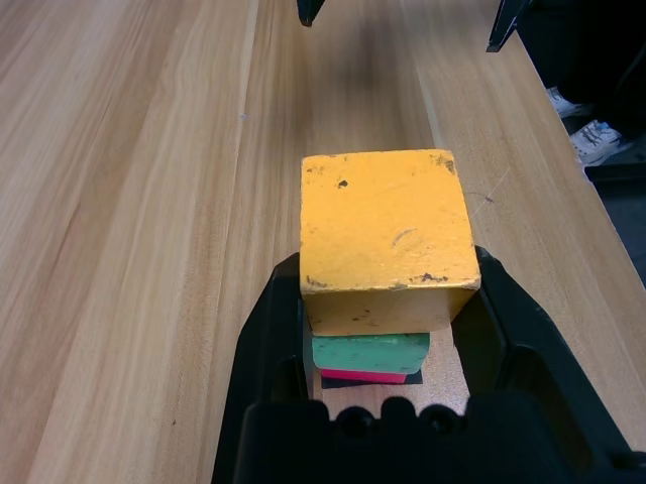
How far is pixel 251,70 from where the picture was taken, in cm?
34.2 centimeters
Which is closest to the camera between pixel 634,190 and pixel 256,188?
pixel 256,188
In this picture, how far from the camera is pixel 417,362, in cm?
14.1 centimeters
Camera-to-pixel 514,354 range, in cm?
8.0 centimeters
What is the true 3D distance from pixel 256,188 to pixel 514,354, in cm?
21.7 centimeters
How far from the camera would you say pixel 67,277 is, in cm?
24.3 centimeters
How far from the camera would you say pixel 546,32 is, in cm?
155.7 centimeters
